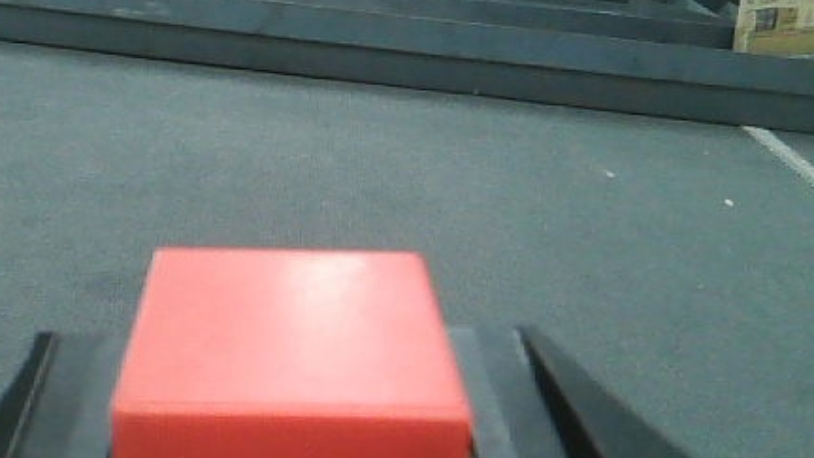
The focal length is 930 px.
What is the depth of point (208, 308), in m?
0.101
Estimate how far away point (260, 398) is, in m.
0.085
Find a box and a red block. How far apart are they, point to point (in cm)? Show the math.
Box: at (809, 0), depth ≈ 96.8 cm
Red block: at (294, 415), depth ≈ 8.4 cm
Gap in the image plane ≈ 57.4 cm
Depth gap = 96.8 - 8.4 = 88.4 cm
Total distance = sqrt(gap in the image plane^2 + depth gap^2) = sqrt(57.4^2 + 88.4^2) = 105.4 cm
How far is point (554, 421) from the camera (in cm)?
9.5
